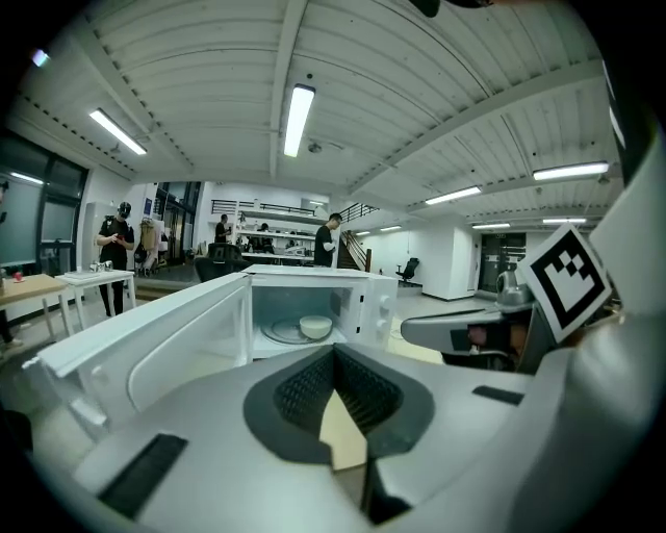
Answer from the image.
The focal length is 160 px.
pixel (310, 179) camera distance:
3.58 m
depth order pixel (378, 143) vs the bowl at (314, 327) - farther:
pixel (378, 143)
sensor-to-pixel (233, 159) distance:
2.57 m
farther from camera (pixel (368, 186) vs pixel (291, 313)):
pixel (368, 186)
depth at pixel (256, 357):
0.39 m
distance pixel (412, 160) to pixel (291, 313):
3.21 m
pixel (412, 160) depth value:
2.39 m
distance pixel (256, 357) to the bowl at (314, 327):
0.19 m
